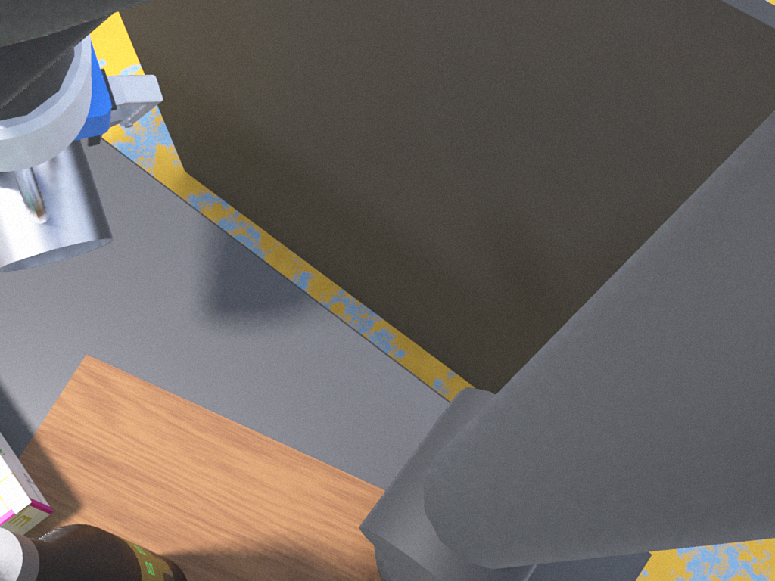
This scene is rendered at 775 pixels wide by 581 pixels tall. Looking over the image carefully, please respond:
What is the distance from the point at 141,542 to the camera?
54.0 cm

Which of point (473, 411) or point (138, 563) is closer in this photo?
point (473, 411)

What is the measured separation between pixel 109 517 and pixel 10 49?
0.429 metres

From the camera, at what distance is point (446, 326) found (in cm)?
141.7

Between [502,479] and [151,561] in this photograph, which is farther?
[151,561]

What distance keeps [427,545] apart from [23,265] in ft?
0.999

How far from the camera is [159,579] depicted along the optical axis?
456mm

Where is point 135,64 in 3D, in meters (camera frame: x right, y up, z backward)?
(-0.615, 0.550, -1.912)

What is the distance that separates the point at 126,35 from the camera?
76.80 inches

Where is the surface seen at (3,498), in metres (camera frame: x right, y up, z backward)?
(-0.252, -0.137, -0.514)

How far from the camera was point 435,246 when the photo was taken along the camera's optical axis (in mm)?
1199

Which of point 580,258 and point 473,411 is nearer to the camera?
point 473,411

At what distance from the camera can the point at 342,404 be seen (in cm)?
58.3

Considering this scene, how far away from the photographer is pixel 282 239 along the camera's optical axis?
167.6 cm

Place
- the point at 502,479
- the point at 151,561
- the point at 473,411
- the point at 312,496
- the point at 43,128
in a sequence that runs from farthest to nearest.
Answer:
the point at 312,496
the point at 151,561
the point at 473,411
the point at 43,128
the point at 502,479

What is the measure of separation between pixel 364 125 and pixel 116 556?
76.5 centimetres

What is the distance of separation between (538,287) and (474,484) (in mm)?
844

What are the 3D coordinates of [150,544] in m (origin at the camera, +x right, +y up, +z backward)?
(-0.163, -0.175, -0.540)

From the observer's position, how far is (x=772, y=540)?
144.1 cm

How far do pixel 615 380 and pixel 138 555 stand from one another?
0.366m

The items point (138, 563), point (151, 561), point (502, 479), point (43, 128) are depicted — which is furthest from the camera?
point (151, 561)

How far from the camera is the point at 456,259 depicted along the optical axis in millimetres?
1183

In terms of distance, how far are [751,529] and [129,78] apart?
0.340 m
